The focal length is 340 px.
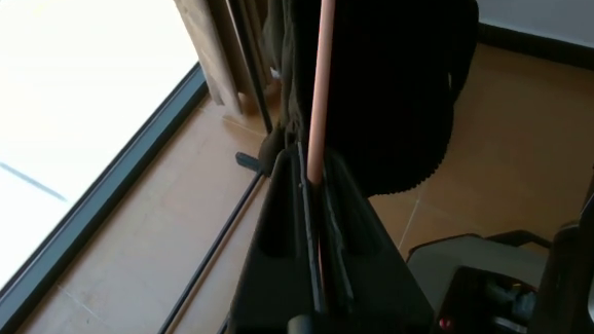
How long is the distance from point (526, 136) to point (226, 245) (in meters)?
1.149

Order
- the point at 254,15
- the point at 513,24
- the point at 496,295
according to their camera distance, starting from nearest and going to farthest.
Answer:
the point at 496,295, the point at 254,15, the point at 513,24

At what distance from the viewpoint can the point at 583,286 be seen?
0.283 meters

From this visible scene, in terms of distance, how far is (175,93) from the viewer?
144.1 cm

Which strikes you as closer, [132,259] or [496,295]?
[496,295]

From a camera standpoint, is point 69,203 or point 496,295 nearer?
point 496,295

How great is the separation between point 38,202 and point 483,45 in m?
1.910

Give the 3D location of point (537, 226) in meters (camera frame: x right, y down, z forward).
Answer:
(0.766, 0.190, 1.084)

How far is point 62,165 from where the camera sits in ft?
4.026

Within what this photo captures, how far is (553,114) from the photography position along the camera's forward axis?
1.274 metres

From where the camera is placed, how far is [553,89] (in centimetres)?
132.8

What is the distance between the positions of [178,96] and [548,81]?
151.8cm

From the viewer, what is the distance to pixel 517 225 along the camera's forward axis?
1093 millimetres

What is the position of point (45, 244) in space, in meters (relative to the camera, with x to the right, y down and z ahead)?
(-0.909, 0.278, 1.155)

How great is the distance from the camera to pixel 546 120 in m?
1.266

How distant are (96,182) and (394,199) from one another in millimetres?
1123

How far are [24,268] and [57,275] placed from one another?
11.3 centimetres

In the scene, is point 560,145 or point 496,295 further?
point 560,145

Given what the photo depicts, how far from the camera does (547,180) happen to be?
3.791ft

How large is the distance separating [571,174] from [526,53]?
0.571 metres

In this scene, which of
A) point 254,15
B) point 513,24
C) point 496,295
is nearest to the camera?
point 496,295

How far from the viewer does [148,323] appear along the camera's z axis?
40.38 inches

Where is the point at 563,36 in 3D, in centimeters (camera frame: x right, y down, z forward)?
(105.5, -51.8, 135.9)
